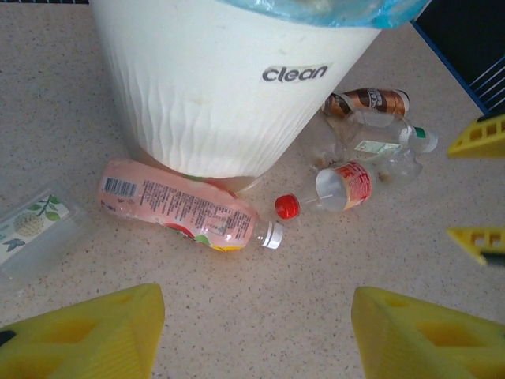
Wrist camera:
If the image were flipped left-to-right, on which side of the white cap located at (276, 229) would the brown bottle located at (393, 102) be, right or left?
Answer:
Left
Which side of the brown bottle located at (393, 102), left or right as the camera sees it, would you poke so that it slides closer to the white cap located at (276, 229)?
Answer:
Right
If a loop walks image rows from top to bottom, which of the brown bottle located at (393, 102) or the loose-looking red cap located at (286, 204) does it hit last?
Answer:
The loose-looking red cap
